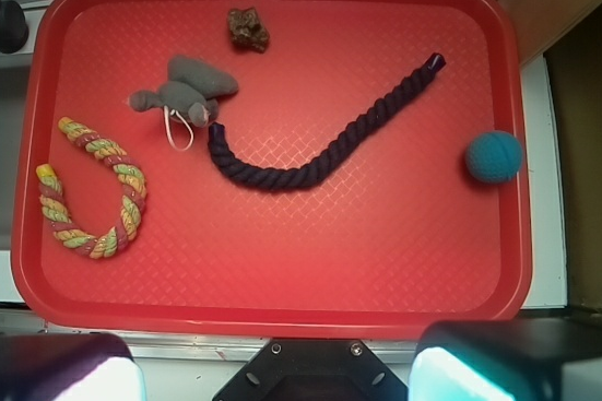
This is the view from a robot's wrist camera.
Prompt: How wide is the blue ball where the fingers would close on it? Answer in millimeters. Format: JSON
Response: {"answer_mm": 40}

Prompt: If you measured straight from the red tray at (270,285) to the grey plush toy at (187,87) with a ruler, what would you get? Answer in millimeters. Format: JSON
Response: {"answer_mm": 162}

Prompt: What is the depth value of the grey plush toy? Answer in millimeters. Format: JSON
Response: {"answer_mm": 264}

